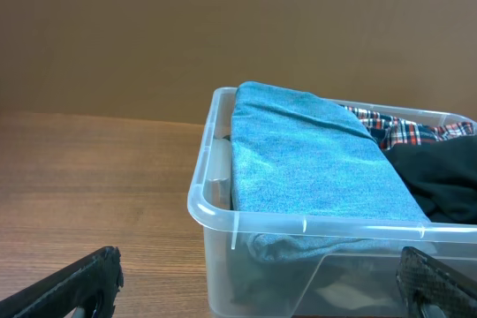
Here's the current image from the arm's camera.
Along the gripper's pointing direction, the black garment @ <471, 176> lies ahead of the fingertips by 165 mm.
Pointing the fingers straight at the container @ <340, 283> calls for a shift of 61 mm to the right and 109 mm down.
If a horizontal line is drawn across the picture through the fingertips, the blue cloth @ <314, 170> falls above it.
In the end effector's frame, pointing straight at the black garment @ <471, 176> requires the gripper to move down.
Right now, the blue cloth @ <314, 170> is 194 mm from the gripper tips.
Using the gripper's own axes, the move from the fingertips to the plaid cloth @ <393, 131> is 177 mm to the right, 61 mm down and 290 mm forward.
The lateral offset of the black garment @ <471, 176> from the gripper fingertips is 199 mm to the right.
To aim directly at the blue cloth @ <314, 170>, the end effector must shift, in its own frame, down.
